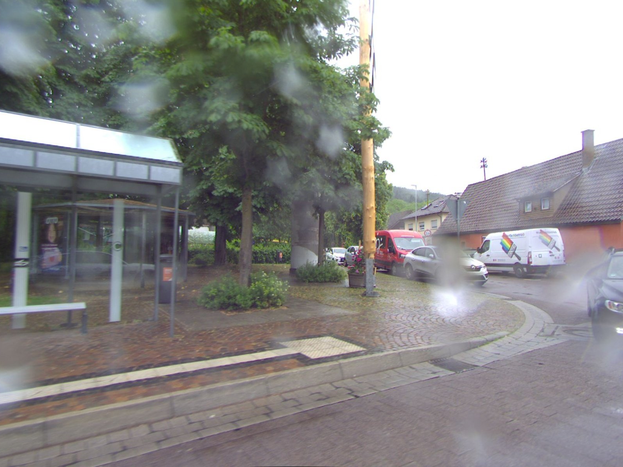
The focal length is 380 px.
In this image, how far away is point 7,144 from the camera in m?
4.54

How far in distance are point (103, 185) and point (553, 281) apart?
16.4 metres

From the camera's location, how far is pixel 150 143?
5.94m

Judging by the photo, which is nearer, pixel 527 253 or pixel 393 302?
pixel 393 302

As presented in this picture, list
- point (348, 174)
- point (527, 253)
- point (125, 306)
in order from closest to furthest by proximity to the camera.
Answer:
1. point (125, 306)
2. point (348, 174)
3. point (527, 253)

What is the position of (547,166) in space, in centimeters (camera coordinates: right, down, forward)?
(1728, -473, 2890)

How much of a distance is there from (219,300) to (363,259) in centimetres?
443

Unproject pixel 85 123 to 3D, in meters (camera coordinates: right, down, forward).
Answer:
(-3.45, -1.60, 5.71)

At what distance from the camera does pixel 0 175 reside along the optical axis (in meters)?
5.80

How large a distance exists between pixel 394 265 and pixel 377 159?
670 centimetres

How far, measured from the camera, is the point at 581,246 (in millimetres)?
22393

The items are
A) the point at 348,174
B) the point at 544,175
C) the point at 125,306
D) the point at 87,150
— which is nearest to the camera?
the point at 87,150

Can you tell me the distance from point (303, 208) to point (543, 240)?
12561mm

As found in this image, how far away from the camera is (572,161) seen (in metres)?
26.6

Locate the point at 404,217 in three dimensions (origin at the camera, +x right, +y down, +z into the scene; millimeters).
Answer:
(15183, -2488, 63620)

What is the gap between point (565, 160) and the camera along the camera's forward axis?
27400mm

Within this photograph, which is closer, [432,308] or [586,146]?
[432,308]

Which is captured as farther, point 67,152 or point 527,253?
point 527,253

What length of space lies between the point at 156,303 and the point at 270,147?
4397 mm

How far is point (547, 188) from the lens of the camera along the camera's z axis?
25295 mm

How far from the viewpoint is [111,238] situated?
6.61 m

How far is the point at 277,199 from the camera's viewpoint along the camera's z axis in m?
19.5

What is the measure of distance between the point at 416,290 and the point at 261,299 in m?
5.52
